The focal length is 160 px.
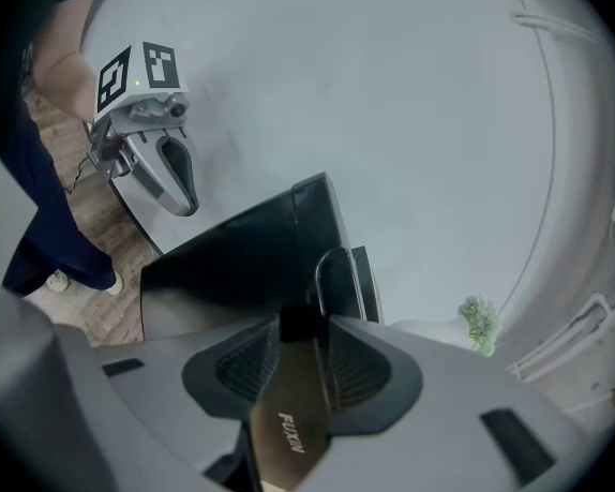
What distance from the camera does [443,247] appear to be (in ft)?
1.75

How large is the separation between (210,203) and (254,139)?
0.32 m

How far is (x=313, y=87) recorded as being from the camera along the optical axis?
0.31 meters

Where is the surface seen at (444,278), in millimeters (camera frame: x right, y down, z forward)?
(636, 156, 627)

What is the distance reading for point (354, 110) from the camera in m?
0.33

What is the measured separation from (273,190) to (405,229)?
1.548 feet

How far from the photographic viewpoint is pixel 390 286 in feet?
2.30

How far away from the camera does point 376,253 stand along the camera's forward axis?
599 mm

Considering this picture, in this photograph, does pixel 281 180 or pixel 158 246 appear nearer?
pixel 281 180

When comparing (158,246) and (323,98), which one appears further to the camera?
(158,246)

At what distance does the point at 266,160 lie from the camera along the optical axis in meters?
0.45

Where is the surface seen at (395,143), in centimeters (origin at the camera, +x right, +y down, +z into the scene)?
(24.3, -27.6, 36.3)

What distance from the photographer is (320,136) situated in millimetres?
386

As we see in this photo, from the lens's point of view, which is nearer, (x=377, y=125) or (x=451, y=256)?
(x=377, y=125)

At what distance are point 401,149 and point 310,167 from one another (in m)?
0.27

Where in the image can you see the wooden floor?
(98, 309)

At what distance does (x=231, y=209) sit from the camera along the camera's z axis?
1.885ft

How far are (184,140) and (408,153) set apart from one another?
50.7 cm
